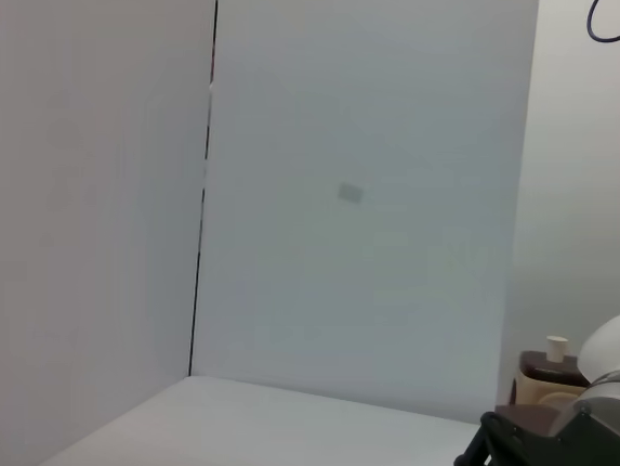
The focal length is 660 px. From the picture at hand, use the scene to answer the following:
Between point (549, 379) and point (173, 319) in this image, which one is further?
point (549, 379)

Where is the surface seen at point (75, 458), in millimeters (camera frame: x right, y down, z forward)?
(-228, 219, 642)

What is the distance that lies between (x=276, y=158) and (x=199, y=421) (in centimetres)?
35.3

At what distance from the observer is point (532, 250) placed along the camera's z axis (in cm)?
272.0

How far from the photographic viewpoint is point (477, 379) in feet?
2.750

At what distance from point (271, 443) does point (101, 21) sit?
1.554 feet

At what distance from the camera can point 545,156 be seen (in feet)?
8.687

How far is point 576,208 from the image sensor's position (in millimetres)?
2665

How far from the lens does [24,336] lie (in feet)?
1.936

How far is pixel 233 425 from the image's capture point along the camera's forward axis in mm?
759

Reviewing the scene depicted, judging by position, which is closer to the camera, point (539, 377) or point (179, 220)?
point (179, 220)

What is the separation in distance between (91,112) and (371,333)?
0.444 m

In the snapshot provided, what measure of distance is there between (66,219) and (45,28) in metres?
0.175

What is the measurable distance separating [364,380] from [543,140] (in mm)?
2038

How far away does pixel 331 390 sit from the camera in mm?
883

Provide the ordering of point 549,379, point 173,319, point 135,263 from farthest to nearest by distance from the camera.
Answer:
point 549,379, point 173,319, point 135,263

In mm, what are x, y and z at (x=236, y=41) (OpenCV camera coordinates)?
(-100, -261, 899)

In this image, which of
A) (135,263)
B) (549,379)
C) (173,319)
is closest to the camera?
(135,263)

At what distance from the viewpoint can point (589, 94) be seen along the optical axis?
255.2 cm

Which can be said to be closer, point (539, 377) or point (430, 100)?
point (430, 100)

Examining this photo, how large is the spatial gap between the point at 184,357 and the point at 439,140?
451mm

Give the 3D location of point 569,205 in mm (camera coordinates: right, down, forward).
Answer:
(1034, -110, 2669)

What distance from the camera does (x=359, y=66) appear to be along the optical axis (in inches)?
33.70
